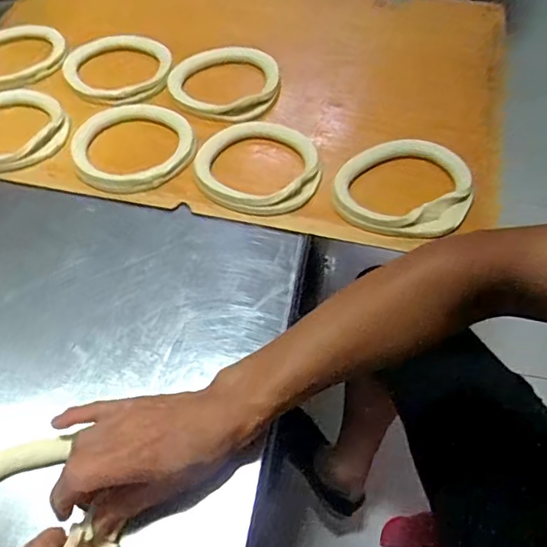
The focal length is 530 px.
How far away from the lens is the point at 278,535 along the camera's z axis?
1.150 m

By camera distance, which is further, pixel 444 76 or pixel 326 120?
pixel 444 76

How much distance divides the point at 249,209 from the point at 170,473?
0.315 m

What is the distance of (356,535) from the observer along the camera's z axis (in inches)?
45.49

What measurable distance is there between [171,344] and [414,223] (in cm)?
29.3

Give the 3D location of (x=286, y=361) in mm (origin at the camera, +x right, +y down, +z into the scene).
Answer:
(10, 72, 431)

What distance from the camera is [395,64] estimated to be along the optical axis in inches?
31.60

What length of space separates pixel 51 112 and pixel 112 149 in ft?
0.470

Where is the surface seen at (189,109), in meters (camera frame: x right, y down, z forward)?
(-0.114, -0.222, 0.716)

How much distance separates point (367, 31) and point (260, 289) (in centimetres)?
48.8

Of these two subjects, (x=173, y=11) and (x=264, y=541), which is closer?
(x=173, y=11)

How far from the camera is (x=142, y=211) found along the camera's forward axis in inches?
24.78

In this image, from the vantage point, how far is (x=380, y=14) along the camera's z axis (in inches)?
32.48

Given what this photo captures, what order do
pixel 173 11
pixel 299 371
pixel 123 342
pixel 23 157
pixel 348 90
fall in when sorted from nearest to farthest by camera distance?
pixel 299 371
pixel 123 342
pixel 23 157
pixel 348 90
pixel 173 11

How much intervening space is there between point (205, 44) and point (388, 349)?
80.5 cm

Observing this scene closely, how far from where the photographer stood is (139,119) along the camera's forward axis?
698mm

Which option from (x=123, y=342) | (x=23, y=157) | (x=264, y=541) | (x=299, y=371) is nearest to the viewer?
(x=299, y=371)

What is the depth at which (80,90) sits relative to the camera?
758 millimetres

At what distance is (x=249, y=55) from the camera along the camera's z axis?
2.518 ft

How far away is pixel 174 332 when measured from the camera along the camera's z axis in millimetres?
526

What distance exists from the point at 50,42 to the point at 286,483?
97.8cm

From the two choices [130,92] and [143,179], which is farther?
[130,92]

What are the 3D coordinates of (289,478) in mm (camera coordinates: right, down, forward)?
(35, 460, 1185)
